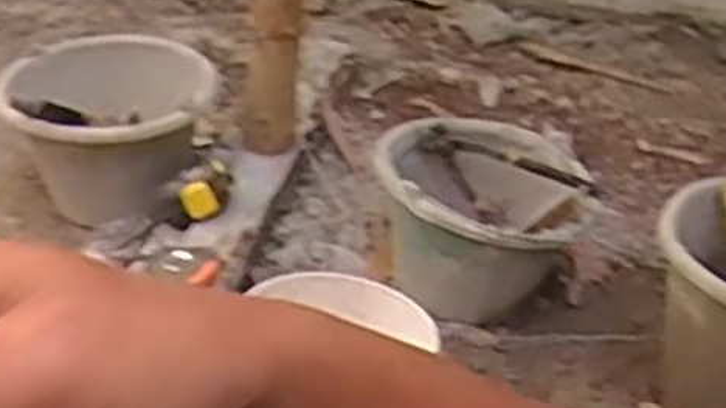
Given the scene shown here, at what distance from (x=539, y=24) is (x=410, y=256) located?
1221 mm

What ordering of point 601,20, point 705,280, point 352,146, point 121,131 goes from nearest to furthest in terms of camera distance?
point 705,280, point 121,131, point 352,146, point 601,20

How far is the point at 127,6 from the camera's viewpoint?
200.0 centimetres

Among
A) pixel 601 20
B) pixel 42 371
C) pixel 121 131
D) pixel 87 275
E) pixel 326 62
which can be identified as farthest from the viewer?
pixel 601 20

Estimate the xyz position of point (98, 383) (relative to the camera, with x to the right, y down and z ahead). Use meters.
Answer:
(-0.059, 0.040, 0.242)

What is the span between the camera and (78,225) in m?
1.335

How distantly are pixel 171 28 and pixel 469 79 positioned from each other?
1.765 ft

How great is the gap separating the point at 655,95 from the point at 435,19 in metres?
0.468

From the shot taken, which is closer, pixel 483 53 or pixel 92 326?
pixel 92 326

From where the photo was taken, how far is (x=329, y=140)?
1.514 m

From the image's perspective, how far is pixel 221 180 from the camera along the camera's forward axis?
1248mm

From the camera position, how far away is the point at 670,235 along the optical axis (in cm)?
103.1

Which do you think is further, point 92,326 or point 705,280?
point 705,280

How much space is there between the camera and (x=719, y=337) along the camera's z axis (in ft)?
3.299

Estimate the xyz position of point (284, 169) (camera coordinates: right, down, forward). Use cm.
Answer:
(-9.6, -4.2, 132.9)

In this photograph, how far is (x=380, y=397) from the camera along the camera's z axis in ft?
0.984

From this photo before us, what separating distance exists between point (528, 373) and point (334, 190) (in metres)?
0.418

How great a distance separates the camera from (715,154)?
5.873ft

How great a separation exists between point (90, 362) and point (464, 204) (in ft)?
3.447

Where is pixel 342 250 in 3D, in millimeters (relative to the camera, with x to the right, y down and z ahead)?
(-26, 57, 1339)

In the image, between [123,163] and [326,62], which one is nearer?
[123,163]

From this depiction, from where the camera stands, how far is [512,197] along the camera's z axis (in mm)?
1262

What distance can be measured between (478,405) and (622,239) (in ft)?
3.794
